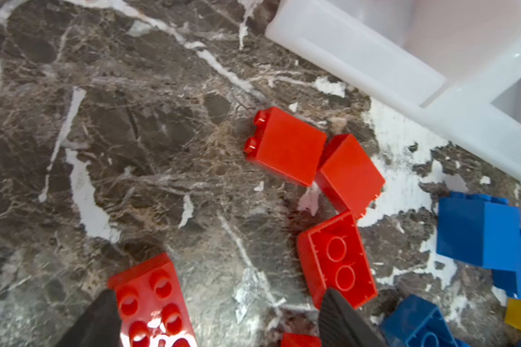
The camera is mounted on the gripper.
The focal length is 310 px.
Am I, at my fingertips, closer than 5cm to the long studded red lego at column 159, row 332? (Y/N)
N
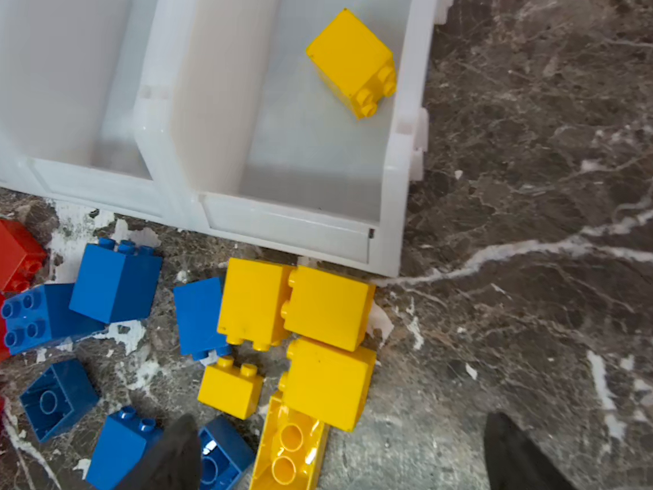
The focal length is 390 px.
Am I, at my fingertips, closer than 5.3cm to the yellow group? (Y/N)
N
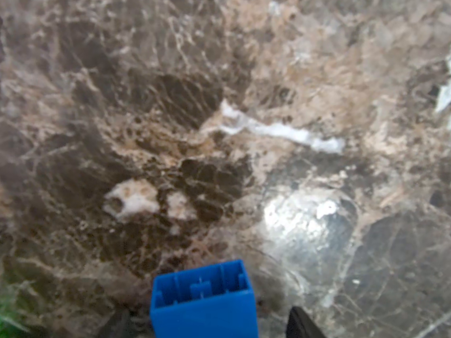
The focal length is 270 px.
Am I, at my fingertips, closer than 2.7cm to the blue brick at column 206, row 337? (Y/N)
Y
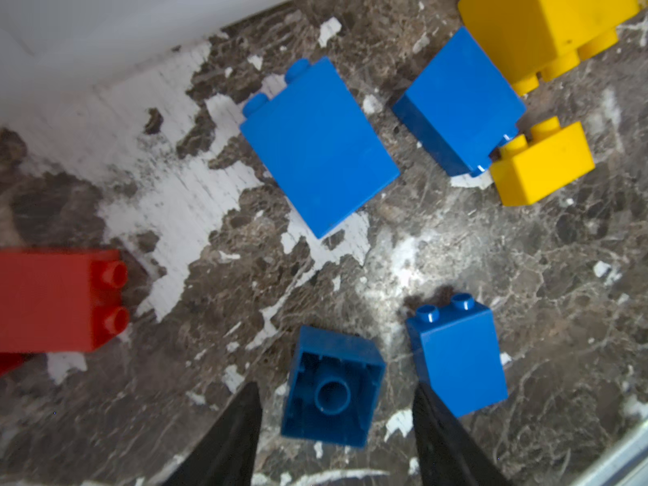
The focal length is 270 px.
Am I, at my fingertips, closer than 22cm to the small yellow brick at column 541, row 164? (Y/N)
Y
